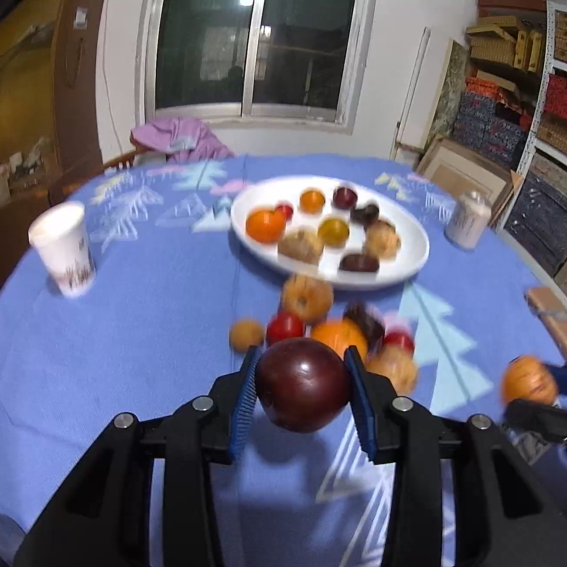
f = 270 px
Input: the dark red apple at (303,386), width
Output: about 1.5 inches
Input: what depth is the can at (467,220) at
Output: about 14.5 inches
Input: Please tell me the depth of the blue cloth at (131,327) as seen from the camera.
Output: about 8.3 inches
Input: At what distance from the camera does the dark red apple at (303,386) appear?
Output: about 3.7 inches
